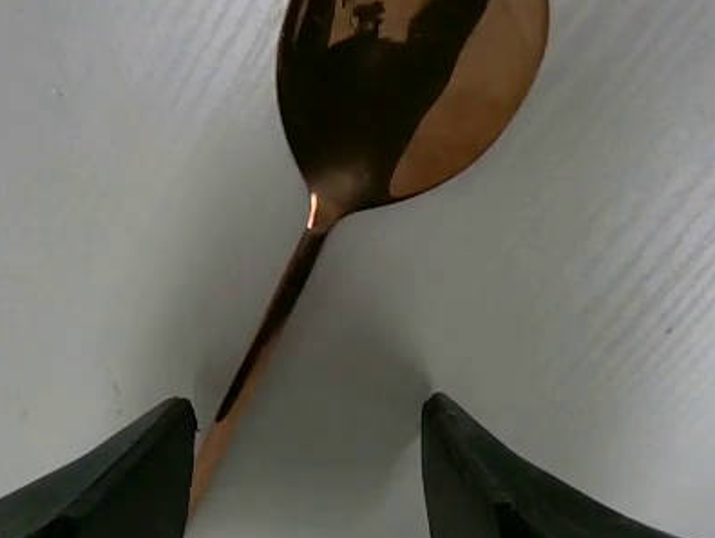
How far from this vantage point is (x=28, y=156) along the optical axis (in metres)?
0.141

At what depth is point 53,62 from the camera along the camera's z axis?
13.4cm

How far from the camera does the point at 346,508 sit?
16.6 cm

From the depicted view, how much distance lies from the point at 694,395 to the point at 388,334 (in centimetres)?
6.6

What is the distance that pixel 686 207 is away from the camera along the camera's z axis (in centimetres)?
13.8

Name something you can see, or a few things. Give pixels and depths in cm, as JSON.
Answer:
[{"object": "copper spoon", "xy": [408, 51], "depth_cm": 11.7}]

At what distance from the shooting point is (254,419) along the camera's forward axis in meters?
0.159

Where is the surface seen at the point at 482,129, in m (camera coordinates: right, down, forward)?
(0.021, -0.023, 0.121)

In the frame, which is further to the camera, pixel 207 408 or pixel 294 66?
pixel 207 408

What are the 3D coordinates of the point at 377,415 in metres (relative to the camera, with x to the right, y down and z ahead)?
(0.004, 0.032, 0.156)

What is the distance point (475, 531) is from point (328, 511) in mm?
77

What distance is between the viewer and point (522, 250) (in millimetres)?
142

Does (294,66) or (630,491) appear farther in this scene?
(630,491)

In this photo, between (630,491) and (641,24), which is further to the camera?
(630,491)

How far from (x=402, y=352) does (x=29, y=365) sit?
0.274ft

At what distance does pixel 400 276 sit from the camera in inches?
5.72

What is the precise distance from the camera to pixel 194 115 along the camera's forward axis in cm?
13.6

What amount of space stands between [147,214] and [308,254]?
0.110 ft
